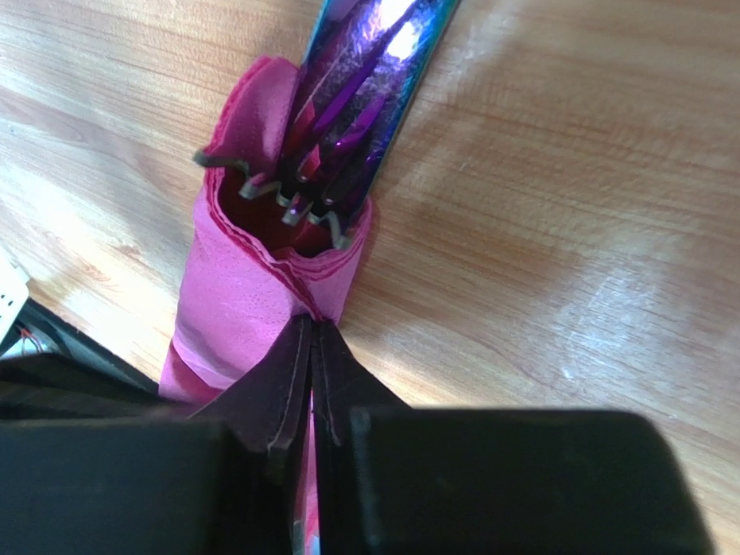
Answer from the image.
Q1. What's the lateral misalignment of the utensils at (373, 54) relative to the jaws? [cm] Roughly is fine.
A1. Right 1cm.

Q2. Tell me if the paper napkin at (256, 296) is further right than the fingers.
(A) Yes
(B) No
A2. B

